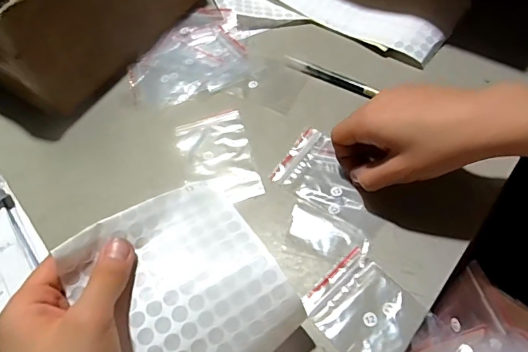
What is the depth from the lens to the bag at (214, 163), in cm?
43.3
